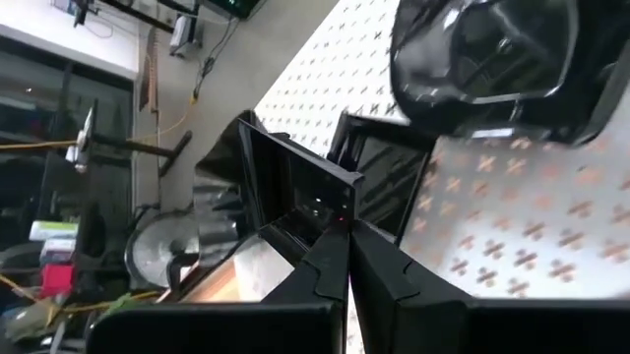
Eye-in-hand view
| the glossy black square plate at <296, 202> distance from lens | 13 centimetres |
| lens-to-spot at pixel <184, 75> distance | 343 centimetres |
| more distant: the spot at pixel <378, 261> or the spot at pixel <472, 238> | The spot at pixel <472, 238> |
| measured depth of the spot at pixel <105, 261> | 309 centimetres |
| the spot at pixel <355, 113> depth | 19 centimetres |
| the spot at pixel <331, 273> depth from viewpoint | 7 centimetres |
